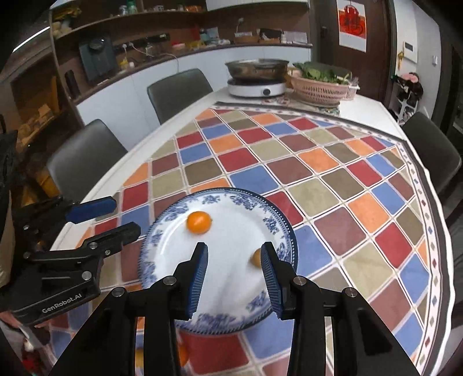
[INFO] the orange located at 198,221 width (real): 3 cm.
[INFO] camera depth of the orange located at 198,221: 24 cm.
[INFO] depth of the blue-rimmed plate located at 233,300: 18 cm.
